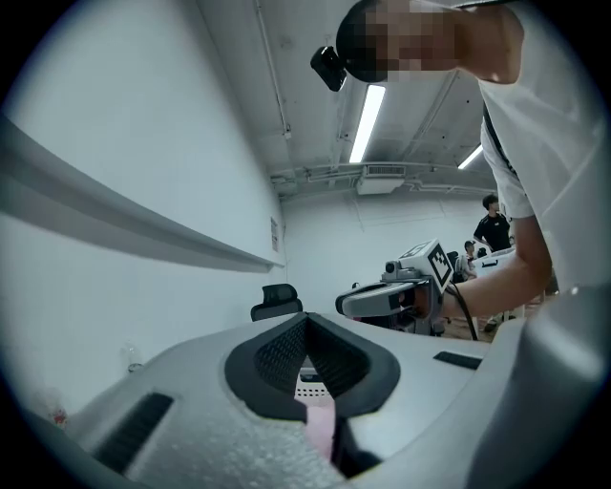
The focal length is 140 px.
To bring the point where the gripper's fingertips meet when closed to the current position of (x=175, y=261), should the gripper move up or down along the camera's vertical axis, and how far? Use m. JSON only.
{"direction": "down", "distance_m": 0.037}

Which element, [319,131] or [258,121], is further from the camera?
[319,131]

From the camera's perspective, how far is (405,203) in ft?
9.681

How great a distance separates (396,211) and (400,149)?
1.333 metres

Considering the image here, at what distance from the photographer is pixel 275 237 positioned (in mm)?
2333

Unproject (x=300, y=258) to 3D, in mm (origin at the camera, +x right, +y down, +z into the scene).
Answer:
(-73, 276, 2839)

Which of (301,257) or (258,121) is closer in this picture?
(258,121)

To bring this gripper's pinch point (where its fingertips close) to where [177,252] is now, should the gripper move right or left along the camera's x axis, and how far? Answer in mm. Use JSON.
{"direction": "left", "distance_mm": 705}

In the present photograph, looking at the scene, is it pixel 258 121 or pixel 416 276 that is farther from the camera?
pixel 258 121

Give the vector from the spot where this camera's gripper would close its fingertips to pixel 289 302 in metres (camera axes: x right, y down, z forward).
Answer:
(-0.137, 0.475, 1.153)

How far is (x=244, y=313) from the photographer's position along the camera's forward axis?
1277 millimetres

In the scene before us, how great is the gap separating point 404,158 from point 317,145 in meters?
1.829

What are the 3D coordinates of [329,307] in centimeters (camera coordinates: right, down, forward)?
(49.2, 119.2, 259.9)

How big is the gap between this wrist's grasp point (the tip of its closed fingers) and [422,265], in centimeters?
17.0

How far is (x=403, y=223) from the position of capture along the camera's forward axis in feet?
9.358

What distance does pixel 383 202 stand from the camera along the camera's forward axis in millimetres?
2983

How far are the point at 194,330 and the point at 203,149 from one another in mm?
1101

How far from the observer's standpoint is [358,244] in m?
2.824

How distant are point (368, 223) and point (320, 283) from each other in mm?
1587

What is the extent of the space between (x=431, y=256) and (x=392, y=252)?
3073mm

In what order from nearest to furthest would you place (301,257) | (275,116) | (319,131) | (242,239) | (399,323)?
(399,323)
(242,239)
(275,116)
(319,131)
(301,257)

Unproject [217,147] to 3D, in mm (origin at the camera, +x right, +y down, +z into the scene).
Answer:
(-633, -709, 848)

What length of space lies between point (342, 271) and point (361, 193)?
1.698 m

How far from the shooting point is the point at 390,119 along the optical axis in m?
1.664

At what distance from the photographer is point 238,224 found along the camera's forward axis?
113.6 cm

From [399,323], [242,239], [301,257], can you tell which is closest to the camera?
[399,323]

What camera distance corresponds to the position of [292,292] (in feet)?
4.116
